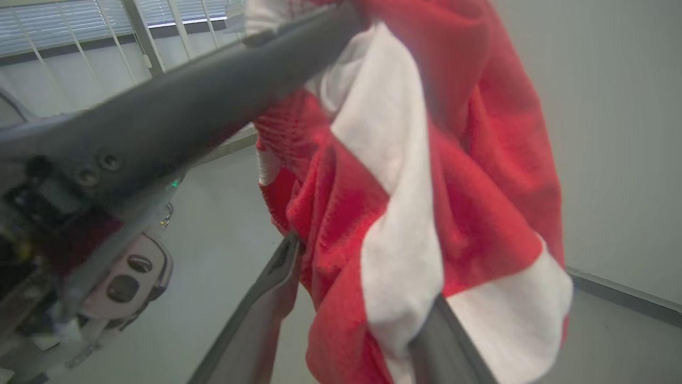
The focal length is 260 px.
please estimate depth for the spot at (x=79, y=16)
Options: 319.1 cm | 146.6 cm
146.6 cm
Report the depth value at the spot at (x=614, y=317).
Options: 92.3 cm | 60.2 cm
60.2 cm
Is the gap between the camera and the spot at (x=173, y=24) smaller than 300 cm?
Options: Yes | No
Yes
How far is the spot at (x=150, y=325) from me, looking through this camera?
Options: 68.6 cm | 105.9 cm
68.6 cm
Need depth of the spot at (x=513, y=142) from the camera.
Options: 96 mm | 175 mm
96 mm
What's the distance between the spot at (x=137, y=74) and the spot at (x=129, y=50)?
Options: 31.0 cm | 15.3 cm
15.3 cm
